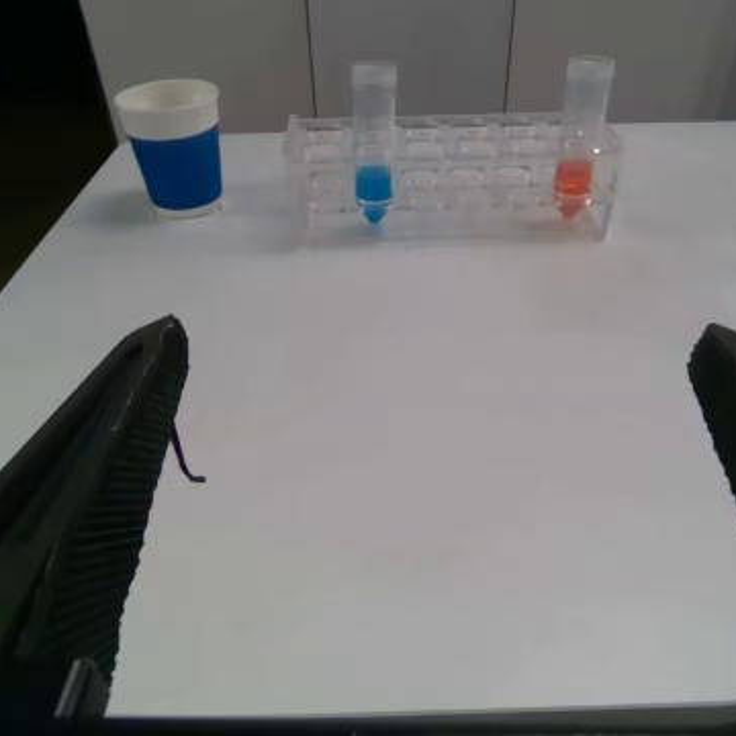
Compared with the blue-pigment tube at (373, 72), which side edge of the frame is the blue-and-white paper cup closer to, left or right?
left
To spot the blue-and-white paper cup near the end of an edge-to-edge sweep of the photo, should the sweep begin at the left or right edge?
right
